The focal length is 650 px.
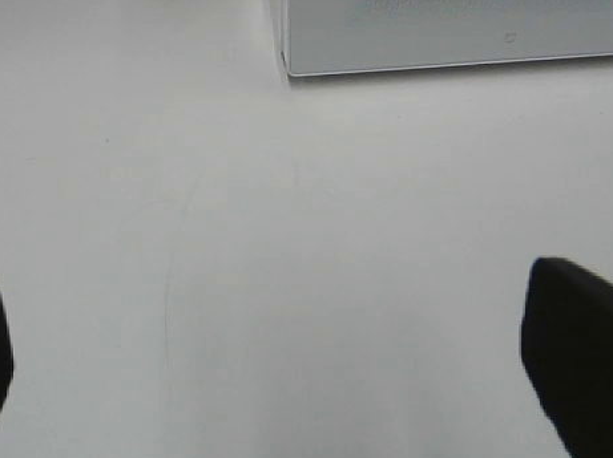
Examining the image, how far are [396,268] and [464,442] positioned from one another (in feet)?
0.367

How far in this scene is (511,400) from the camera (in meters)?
0.381

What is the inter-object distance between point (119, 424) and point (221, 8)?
1.302 ft

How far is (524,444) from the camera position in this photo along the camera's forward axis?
367 mm

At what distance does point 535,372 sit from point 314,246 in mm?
319

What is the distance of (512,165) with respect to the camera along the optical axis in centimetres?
48.7

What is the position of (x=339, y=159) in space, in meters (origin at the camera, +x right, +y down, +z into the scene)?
(0.025, -0.052, 0.488)

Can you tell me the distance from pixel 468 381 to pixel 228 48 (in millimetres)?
345

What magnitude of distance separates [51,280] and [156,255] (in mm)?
68

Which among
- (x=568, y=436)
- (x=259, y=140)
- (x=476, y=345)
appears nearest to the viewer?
(x=568, y=436)

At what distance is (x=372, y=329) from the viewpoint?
0.405 meters

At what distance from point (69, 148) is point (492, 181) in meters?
0.316

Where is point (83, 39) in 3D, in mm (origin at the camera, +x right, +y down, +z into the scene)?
(-202, -172, 575)

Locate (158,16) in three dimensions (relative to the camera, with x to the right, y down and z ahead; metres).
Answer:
(-0.138, -0.199, 0.596)

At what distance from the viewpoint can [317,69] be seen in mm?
521

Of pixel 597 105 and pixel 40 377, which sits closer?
pixel 40 377

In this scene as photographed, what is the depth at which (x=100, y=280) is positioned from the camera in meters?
0.421

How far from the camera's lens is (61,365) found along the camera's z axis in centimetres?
38.6

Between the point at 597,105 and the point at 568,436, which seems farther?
the point at 597,105

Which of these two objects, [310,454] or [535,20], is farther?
[535,20]

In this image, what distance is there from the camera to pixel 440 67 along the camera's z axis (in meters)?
0.539

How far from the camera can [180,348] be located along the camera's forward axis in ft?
1.295

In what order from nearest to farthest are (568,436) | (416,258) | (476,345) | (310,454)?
1. (568,436)
2. (310,454)
3. (476,345)
4. (416,258)
